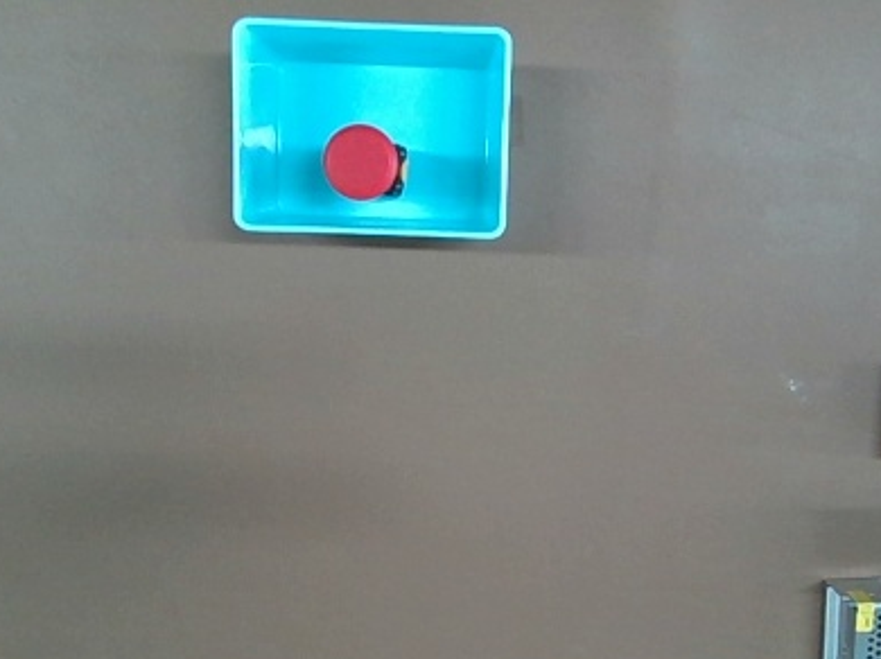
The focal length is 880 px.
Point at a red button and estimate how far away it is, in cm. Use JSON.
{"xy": [362, 156], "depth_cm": 45.0}
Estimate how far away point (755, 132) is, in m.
0.53
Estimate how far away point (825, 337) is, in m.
0.55
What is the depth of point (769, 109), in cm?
52.6
